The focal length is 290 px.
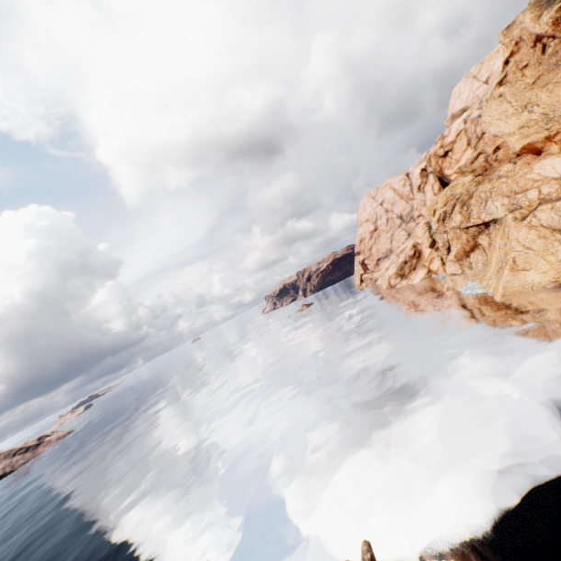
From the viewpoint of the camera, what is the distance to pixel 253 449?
2930 centimetres

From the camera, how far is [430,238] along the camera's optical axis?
52988 mm

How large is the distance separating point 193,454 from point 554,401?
3524 centimetres

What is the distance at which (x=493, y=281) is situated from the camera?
123ft

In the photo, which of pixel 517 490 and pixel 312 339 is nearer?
pixel 517 490

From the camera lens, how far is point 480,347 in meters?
26.4

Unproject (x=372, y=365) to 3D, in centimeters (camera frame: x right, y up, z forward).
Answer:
(1073, -1003, 3415)

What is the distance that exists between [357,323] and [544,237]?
1174 inches

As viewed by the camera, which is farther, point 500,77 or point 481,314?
point 500,77

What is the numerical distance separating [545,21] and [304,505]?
46603 millimetres

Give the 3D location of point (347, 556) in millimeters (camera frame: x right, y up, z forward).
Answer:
(3312, -13669, 14316)

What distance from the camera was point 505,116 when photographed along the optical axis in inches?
1568

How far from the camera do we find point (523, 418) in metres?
17.0

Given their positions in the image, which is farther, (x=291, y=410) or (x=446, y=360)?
(x=291, y=410)

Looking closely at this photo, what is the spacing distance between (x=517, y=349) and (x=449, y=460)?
1241cm

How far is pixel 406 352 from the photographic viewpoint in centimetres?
3316

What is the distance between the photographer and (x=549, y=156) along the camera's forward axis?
123 feet

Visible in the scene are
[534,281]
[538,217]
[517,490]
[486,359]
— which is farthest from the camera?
[538,217]

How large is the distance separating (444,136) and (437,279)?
30.3m

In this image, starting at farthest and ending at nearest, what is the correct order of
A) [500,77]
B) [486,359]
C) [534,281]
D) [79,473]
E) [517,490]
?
[79,473], [500,77], [534,281], [486,359], [517,490]

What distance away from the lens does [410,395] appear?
24705 millimetres

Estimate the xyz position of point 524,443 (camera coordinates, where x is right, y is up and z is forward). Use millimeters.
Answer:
(12938, -8652, 15441)

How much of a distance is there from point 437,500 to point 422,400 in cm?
915
